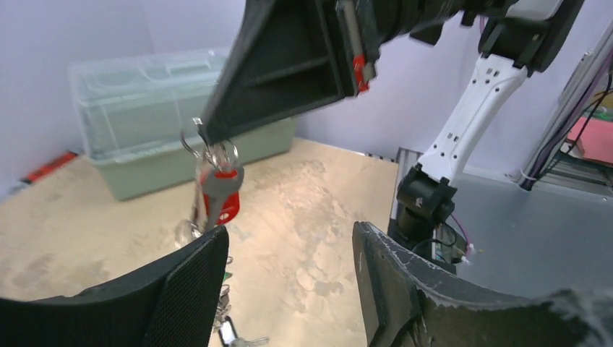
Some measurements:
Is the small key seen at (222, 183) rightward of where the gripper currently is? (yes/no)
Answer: No.
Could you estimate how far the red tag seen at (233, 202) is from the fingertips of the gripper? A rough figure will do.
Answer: Approximately 0.06 m.
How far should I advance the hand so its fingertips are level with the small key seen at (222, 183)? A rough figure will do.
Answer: Roughly 0.04 m.
